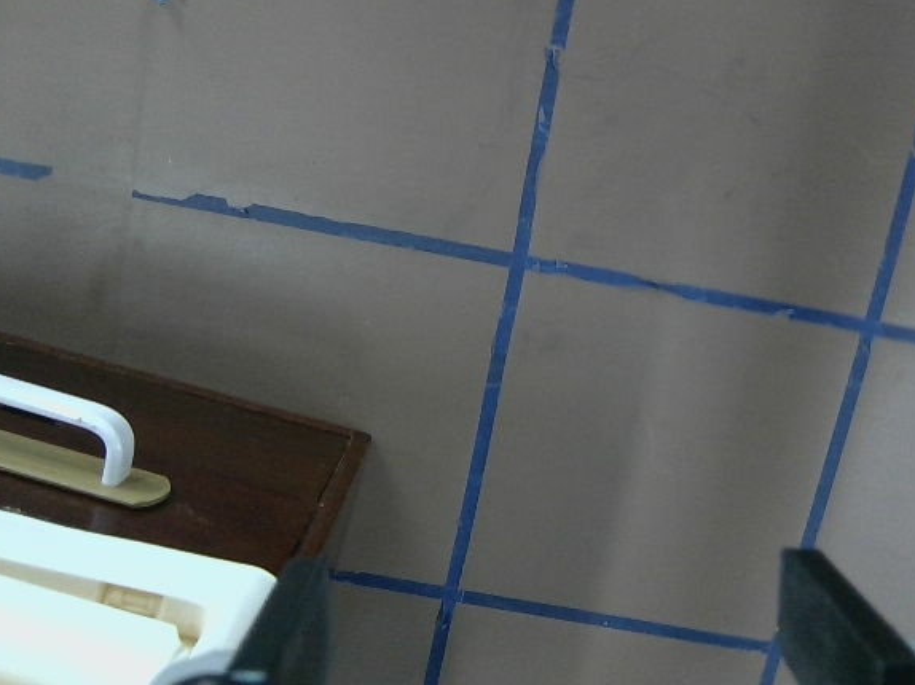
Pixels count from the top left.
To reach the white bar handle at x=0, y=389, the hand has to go left.
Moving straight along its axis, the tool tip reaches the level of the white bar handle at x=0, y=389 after 17 centimetres.
